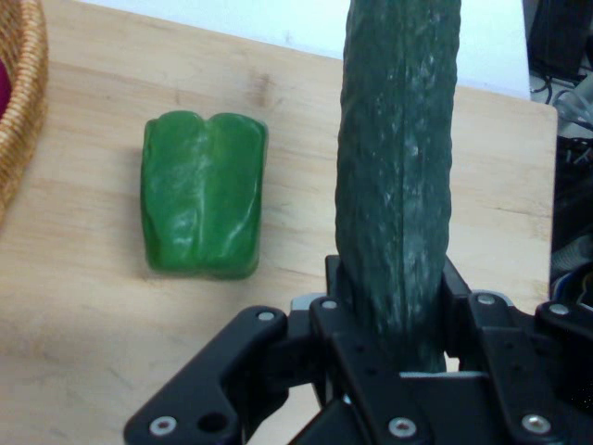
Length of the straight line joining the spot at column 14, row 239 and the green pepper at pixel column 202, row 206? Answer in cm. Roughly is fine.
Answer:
12 cm or so.
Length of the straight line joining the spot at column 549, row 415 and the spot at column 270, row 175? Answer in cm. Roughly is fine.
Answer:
26 cm or so.
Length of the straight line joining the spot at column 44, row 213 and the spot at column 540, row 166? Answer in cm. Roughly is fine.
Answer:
30 cm or so.
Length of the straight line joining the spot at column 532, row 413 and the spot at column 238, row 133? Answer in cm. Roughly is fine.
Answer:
21 cm or so.
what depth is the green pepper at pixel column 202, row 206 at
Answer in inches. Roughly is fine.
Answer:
Maybe 10 in.
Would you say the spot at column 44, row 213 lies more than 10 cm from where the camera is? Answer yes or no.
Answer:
yes
